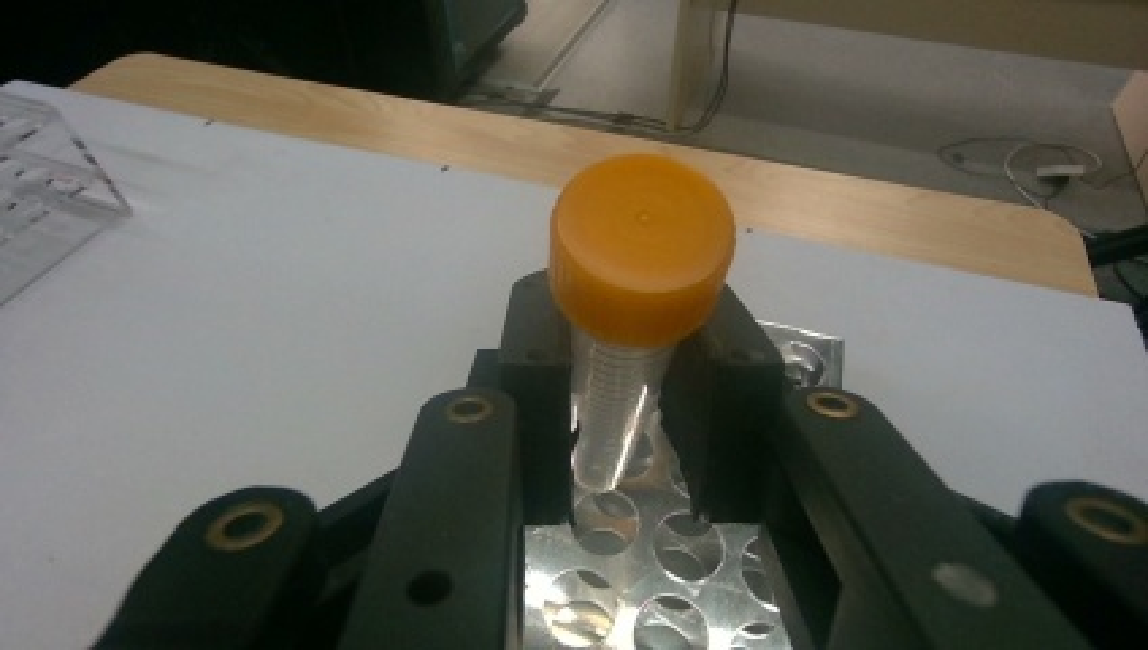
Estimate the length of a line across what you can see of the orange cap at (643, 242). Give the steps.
Physical span ≈ 2.2 cm
Edge pixels: (643, 155), (643, 345)
Apparent span = 345 − 155 = 190 px
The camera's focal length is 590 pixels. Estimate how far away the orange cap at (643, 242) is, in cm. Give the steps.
Distance = focal length × physical span ÷ apparent span = 590 × 2.2 ÷ 190 = 6.8 cm
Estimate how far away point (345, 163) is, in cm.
40.0
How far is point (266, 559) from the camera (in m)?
0.053
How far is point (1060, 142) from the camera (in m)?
1.564
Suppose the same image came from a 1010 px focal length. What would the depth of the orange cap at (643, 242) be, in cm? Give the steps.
Distance = focal length × physical span ÷ apparent span = 1010 × 2.2 ÷ 190 = 11.7 cm
